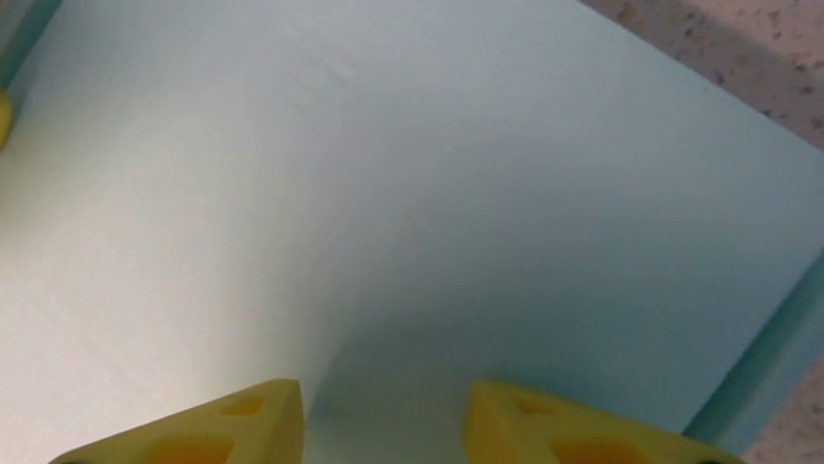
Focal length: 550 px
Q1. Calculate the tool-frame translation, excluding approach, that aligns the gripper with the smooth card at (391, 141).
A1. It's 0.1cm right and 3.8cm up in the gripper's frame.

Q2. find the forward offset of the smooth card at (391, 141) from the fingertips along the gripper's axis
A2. Roughly 2.6cm ahead of the tips.

